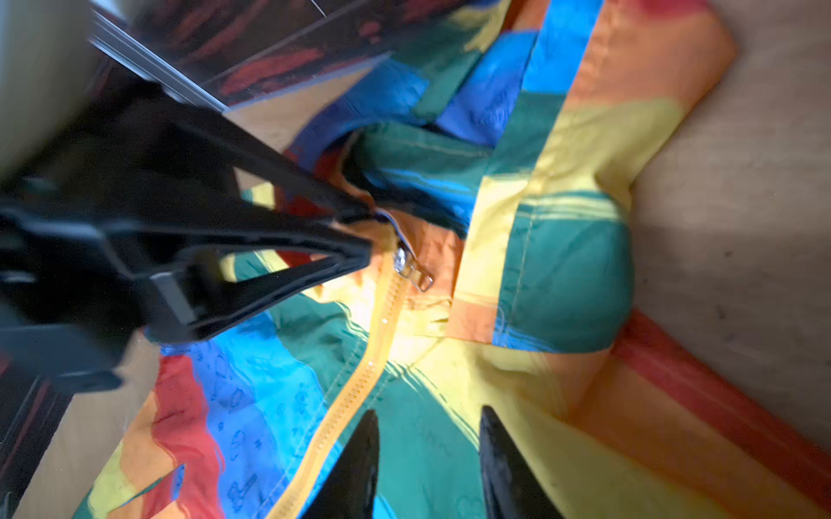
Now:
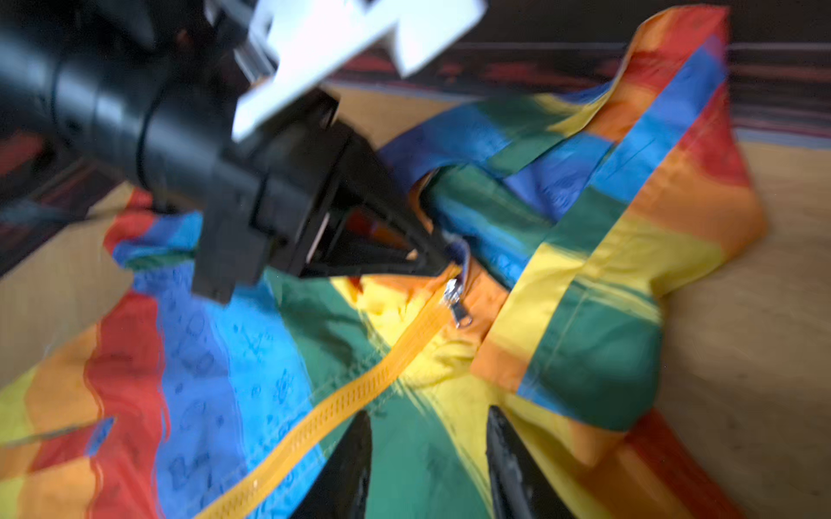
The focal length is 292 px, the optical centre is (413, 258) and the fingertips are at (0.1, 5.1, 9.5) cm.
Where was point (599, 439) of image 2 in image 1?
[582, 364]
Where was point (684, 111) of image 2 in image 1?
out of view
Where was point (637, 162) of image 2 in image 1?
[567, 41]
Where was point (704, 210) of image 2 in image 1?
[653, 63]
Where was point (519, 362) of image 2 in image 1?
[487, 310]
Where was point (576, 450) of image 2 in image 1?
[560, 385]
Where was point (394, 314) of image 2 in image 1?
[358, 301]
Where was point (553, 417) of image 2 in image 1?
[530, 357]
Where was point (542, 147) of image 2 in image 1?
[461, 72]
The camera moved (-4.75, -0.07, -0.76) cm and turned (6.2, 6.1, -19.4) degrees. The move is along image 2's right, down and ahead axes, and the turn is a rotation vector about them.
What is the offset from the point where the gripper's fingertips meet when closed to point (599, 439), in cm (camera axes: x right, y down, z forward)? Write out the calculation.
In image 1: (582, 364)
Lens distortion: small
Without the rotation = (582, 364) rotated by (-6.2, -6.1, 19.4) degrees = (502, 441)
Parallax in x = 502 - 599 = -97 px
Pixels from centre = 502 - 413 = 89 px
Depth = (focal length · move right - pixels from centre · move ahead) / parallax = (292 · (-4.75) - 89 · (-0.76)) / (-97) = (-1387 - (-67.64)) / (-97) = -1319.36 / (-97) = 13.6 cm
Right of the camera ≈ 8.7 cm
Down from the camera ≈ 7.9 cm
From the fingertips = (right, down, depth) - fingertips = (8.7, 7.9, 13.6) - (0.1, 5.1, 9.5) = (8.6, 2.8, 4.1) cm
Would closing now pinch that exact spot? no
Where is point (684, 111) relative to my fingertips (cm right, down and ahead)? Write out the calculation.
In image 1: out of view, so can't triangulate
Depth by eye ≈ 18.0 cm
Right of the camera ≈ 16.8 cm
Down from the camera ≈ -8.5 cm
From the fingertips = (right, down, depth) - fingertips = (16.8, -8.5, 18.0) - (0.1, 5.1, 9.5) = (16.7, -13.6, 8.5) cm
Would closing now pinch that exact spot? no
